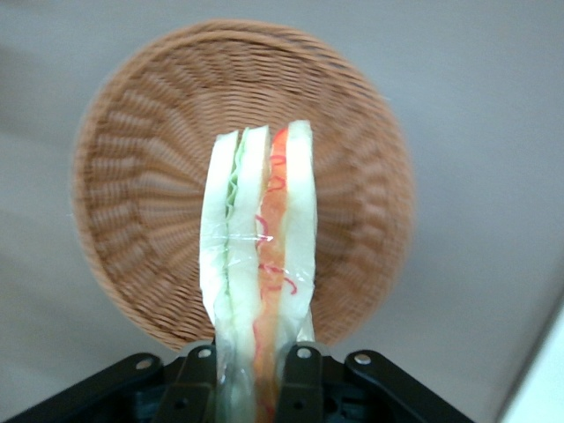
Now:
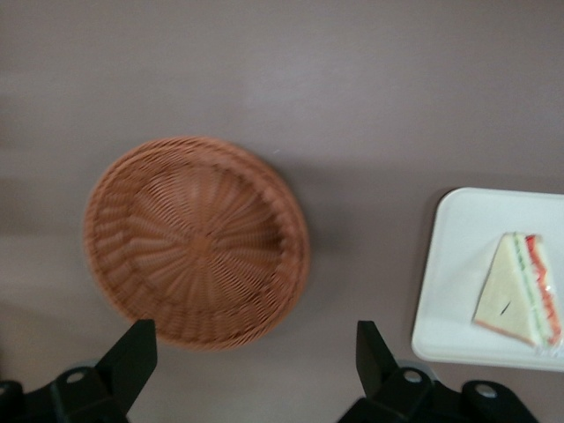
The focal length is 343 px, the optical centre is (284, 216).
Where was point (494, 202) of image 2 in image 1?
out of view
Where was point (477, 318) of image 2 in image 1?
out of view
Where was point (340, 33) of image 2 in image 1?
out of view
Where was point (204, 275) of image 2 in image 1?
hidden
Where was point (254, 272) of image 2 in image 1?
hidden
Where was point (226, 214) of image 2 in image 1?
hidden
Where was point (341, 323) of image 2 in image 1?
hidden
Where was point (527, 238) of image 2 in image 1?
out of view
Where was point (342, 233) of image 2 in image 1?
[445, 244]
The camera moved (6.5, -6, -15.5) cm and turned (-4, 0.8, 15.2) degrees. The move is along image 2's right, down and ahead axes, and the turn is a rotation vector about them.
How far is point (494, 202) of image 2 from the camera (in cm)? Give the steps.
In image 1: out of view, so can't triangulate
Depth by eye ~ 45.8 cm
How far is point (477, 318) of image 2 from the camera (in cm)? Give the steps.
In image 1: out of view, so can't triangulate
Depth by eye ~ 50.4 cm
